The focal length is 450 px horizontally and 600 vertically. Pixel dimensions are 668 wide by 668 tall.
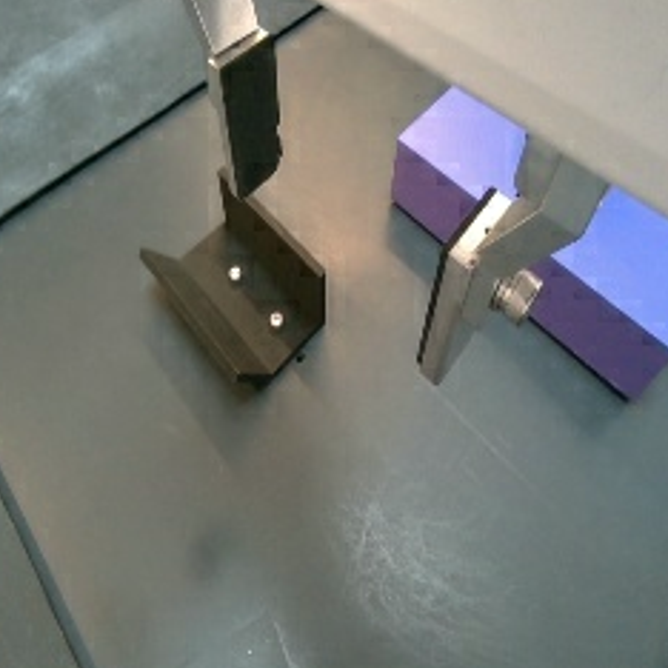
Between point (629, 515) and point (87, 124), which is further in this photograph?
point (87, 124)

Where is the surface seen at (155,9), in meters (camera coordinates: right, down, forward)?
(-0.188, -0.256, 0.461)

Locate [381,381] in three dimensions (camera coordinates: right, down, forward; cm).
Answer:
(3.5, 2.7, 33.7)

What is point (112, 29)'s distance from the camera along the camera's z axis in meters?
0.440

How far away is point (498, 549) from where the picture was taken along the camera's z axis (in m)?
0.287

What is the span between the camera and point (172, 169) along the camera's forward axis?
0.432 metres

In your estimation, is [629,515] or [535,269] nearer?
[629,515]

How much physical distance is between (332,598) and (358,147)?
322 millimetres

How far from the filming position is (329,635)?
10.28 inches

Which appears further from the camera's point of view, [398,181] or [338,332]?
[398,181]

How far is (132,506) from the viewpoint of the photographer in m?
0.289

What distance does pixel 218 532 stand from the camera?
0.284 meters

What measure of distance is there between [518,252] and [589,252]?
10.71 inches

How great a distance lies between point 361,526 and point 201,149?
1.048 ft

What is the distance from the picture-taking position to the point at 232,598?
0.267 metres

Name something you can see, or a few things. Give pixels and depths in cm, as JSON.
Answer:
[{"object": "dark L-shaped fixture", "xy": [246, 304], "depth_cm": 35.6}]

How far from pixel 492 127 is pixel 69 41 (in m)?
0.401

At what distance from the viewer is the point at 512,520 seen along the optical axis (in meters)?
0.296
